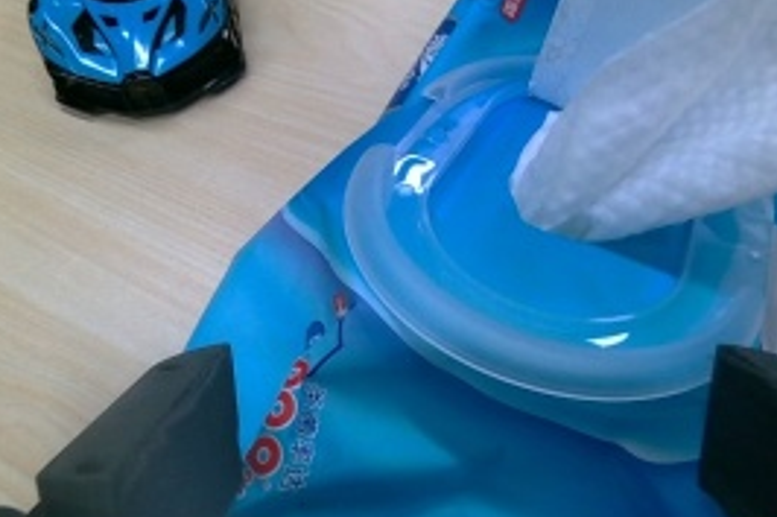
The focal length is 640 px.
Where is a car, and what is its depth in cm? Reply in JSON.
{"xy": [138, 45], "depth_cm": 20.7}
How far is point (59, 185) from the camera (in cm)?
20.6
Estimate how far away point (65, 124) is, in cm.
21.9
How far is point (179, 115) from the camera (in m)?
0.219
